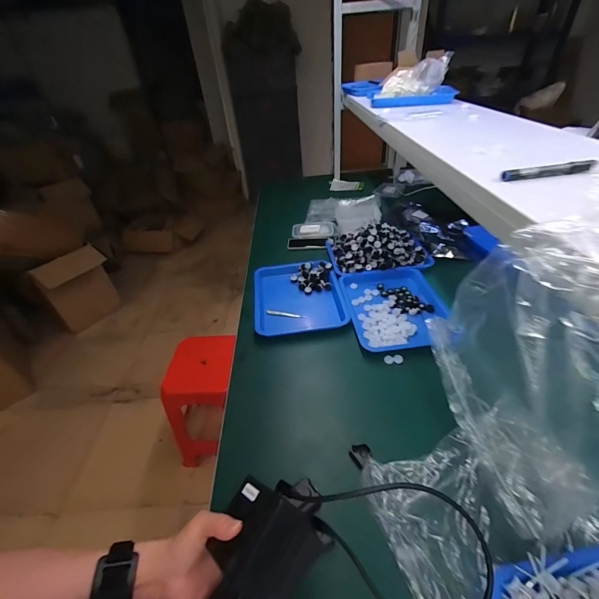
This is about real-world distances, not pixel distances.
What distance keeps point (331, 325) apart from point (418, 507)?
42.1 cm

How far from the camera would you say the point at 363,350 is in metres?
0.741

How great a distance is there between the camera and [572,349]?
0.840 feet

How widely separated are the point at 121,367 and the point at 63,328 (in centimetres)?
31.0

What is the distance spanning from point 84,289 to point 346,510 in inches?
53.84

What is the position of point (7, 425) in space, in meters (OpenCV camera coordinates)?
(-1.017, 0.437, 1.068)

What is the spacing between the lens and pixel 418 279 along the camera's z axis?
918 mm

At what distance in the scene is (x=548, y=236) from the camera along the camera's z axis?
0.319 meters

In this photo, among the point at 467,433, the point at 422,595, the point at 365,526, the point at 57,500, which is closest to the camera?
the point at 422,595

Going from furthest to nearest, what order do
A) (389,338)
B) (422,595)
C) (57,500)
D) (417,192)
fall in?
(417,192) → (57,500) → (389,338) → (422,595)

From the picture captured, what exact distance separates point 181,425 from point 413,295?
2.850ft

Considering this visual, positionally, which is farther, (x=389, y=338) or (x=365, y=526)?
(x=389, y=338)

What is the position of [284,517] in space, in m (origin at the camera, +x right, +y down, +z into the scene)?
(-0.015, 0.212, 0.298)

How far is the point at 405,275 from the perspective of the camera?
0.933 metres

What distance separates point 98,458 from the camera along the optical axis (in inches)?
44.06

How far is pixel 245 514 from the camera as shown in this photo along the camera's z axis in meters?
0.305

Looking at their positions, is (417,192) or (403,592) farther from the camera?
(417,192)

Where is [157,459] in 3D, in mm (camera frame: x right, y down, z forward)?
(-561, 632, 1209)

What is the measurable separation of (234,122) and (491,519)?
2869 millimetres

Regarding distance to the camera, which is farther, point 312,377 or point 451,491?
point 312,377

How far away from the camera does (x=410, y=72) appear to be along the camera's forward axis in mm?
937

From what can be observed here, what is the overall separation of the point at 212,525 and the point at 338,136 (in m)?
1.548

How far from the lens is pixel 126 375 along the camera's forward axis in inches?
56.58
